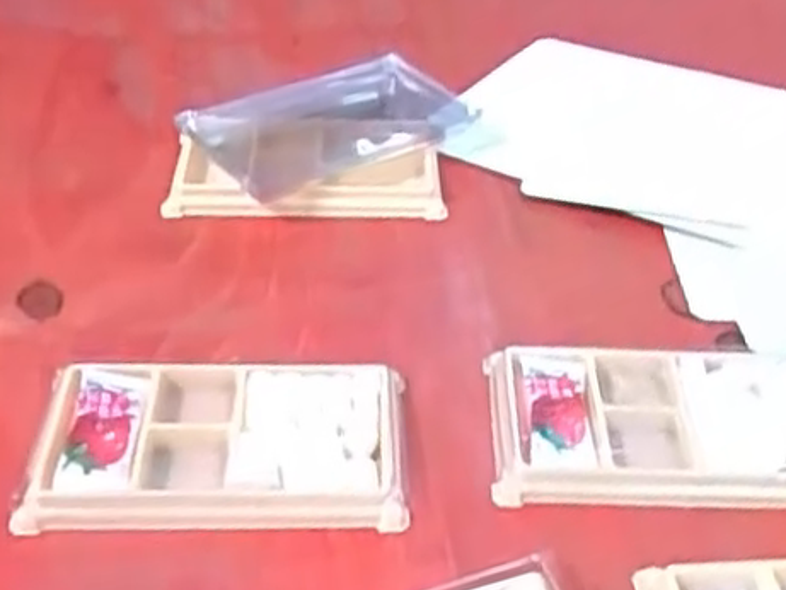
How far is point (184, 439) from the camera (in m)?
0.397
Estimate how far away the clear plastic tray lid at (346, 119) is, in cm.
57.2
